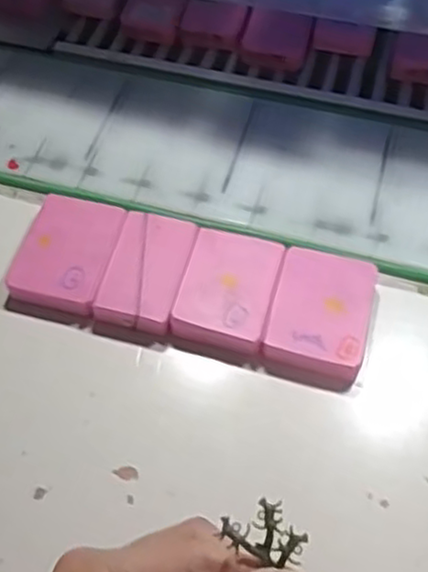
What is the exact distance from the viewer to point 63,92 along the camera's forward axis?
495mm

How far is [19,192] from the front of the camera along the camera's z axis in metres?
0.46

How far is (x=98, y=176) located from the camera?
455 millimetres

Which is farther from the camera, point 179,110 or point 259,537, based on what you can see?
point 179,110

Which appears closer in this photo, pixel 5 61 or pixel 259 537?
pixel 259 537

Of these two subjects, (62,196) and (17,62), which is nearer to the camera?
(62,196)

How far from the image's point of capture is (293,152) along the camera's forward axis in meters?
0.47

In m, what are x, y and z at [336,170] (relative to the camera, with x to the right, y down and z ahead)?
(0.079, -0.075, 0.456)

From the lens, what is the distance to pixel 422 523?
0.36 metres

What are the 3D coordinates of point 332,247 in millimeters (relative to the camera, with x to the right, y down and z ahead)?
(71, -24, 426)

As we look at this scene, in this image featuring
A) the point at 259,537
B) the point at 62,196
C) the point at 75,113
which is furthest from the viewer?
the point at 75,113

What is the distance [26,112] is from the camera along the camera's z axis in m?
0.48

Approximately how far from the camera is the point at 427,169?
0.46m

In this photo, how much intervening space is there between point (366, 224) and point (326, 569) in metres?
0.20

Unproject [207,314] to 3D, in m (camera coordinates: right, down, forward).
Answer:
(-0.004, 0.015, 0.391)

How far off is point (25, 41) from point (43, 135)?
0.11m

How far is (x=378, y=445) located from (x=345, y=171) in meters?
0.18

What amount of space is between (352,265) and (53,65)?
0.27 metres

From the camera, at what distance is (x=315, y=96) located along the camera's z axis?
0.50m

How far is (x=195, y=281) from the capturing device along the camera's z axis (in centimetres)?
39.9

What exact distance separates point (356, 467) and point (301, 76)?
284 mm

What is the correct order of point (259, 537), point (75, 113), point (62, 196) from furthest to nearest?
point (75, 113) > point (62, 196) > point (259, 537)

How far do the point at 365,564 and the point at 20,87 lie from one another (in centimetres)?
37.7
